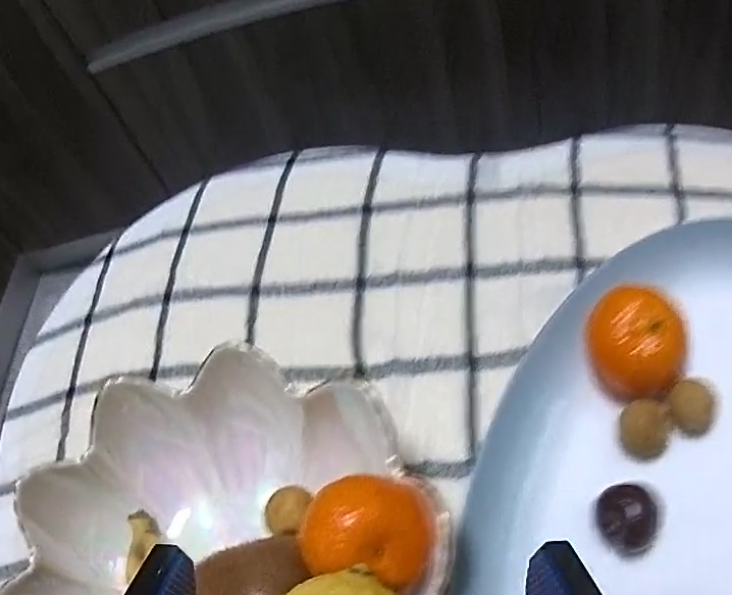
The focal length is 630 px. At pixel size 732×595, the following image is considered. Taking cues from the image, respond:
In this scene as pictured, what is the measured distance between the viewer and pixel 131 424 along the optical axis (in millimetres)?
268

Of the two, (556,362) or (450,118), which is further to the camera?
(450,118)

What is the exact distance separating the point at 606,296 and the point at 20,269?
3.866 ft

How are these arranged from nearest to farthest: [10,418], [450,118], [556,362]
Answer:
[556,362] < [10,418] < [450,118]

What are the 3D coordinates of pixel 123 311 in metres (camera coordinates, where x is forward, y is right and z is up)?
(0.380, -0.154, -0.006)

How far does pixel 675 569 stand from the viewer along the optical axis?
0.22 m

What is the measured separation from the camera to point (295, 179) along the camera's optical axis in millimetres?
409

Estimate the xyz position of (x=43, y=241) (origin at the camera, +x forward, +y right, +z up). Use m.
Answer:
(1.094, -0.616, 0.125)

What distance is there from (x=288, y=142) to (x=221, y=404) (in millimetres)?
706

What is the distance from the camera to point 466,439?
27.7 centimetres

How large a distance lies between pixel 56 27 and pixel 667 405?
2.753 ft

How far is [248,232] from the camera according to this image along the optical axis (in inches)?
15.42

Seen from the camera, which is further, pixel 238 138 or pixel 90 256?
pixel 90 256

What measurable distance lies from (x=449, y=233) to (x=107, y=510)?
231 millimetres

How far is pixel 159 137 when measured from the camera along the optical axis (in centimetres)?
90.1

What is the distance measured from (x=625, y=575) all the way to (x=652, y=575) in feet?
0.04

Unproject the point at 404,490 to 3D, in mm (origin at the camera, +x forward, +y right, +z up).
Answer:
(208, 13, -66)

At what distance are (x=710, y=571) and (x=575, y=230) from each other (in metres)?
0.19

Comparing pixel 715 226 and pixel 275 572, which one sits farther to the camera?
pixel 715 226

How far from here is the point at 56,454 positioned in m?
0.33

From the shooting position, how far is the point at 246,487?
0.920ft

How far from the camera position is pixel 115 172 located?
956 millimetres

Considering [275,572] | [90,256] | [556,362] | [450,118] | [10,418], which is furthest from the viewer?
[90,256]
